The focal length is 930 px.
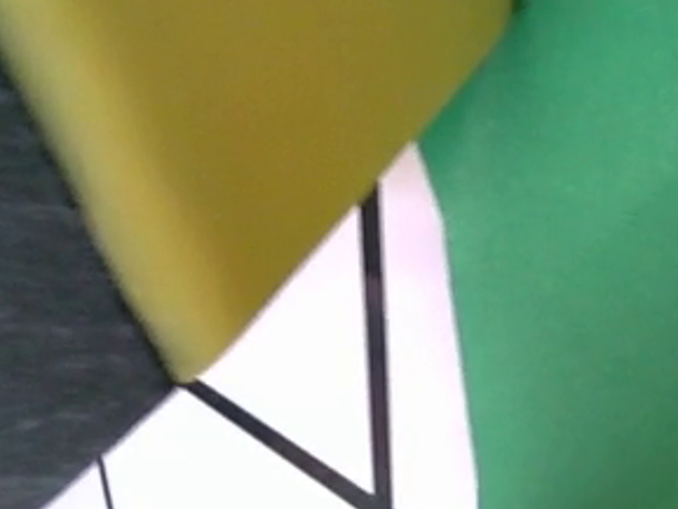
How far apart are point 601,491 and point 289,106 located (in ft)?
0.15

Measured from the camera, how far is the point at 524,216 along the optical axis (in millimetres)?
81

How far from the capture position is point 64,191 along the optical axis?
0.06 m

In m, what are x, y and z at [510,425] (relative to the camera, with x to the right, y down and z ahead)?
(0.017, 0.017, 0.088)

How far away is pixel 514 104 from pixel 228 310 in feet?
0.11

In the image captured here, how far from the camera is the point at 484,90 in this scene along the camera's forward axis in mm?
82

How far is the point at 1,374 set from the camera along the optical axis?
2.28 inches

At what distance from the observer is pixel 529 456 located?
0.285ft

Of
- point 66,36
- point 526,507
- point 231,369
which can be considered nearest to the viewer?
point 66,36

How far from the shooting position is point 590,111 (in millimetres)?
73

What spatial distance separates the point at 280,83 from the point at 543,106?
26 millimetres

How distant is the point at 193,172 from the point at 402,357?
0.05m

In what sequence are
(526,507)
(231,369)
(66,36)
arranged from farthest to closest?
(231,369)
(526,507)
(66,36)

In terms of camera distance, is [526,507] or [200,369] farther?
[526,507]

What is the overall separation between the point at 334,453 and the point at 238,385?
0.02 m

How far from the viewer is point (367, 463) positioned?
0.11 metres

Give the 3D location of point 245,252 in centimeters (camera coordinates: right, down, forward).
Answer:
(-0.6, 0.0, 5.8)

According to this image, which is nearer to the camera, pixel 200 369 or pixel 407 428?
pixel 200 369

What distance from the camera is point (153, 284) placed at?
0.186 ft

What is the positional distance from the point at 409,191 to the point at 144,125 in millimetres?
43

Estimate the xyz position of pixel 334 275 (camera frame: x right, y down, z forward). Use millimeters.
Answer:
(0, 3, 109)

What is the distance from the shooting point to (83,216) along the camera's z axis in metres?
0.06

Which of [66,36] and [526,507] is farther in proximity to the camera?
[526,507]
